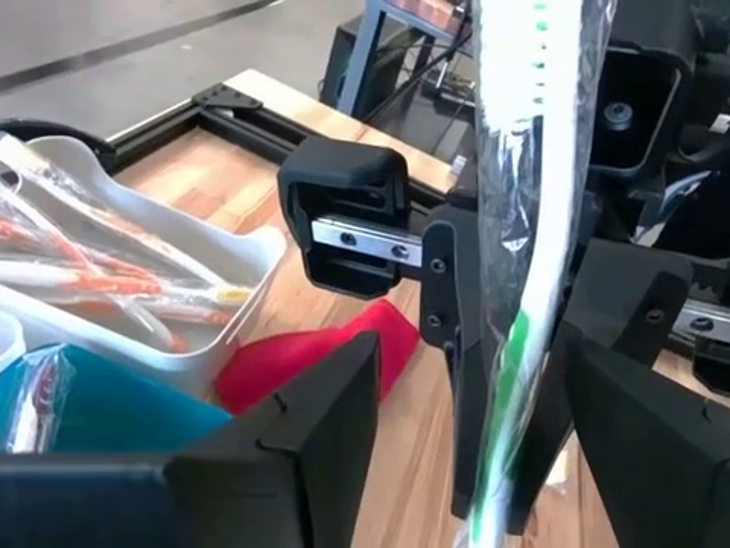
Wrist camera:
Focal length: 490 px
Input: If the image were mirrored left to right before planning, on which side, right or left, would the teal bin near [128, 413] appear?
Output: Right.
Input: Would a small pan to the right move the teal bin near [128, 413] closer to the edge of the picture?
Output: Yes.
Input: Which way, right or left, should the white bin near [242, 258] be pushed, as seen from the camera, to bring it to the middle of the picture?
Output: Right.
